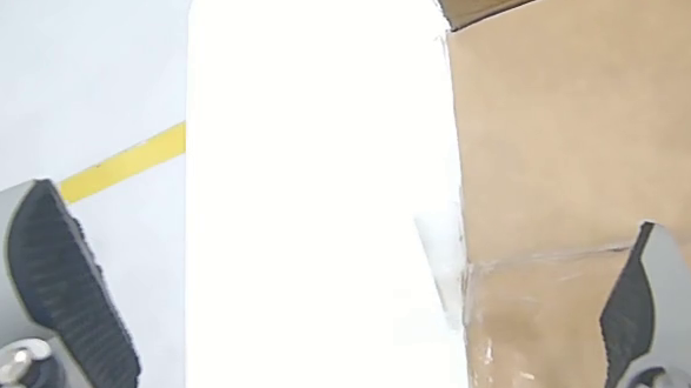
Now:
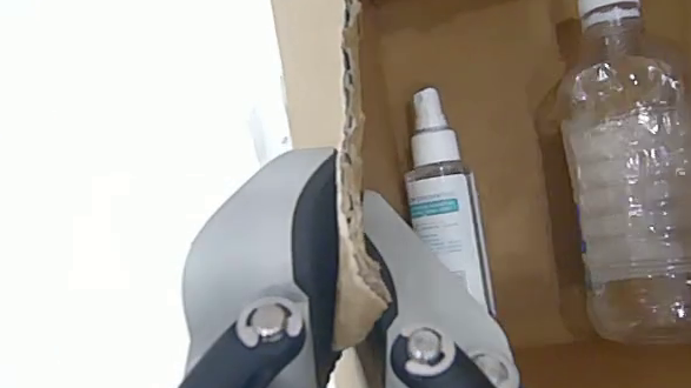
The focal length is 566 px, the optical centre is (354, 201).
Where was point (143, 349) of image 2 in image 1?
out of view
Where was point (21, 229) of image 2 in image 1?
[247, 272]
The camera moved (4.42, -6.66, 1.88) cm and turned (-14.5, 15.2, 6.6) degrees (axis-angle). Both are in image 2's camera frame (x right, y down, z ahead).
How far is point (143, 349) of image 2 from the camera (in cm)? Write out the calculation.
Same point in image 1: out of view, so can't triangulate
Estimated depth ~ 42.3 cm
